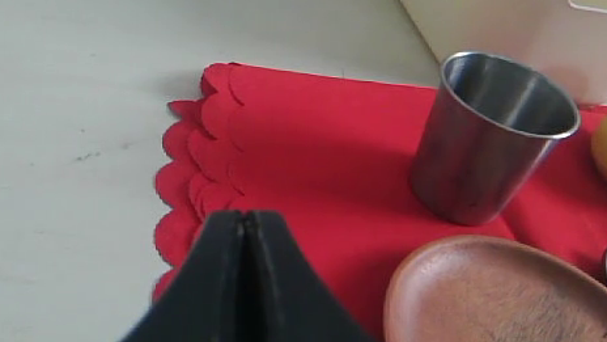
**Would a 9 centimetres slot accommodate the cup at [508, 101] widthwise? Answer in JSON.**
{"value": true}

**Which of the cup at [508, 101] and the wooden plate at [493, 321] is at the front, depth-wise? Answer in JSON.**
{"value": "wooden plate"}

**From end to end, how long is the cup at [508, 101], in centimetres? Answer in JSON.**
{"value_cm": 9.8}

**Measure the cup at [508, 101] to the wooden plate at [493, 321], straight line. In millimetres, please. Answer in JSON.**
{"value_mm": 126}

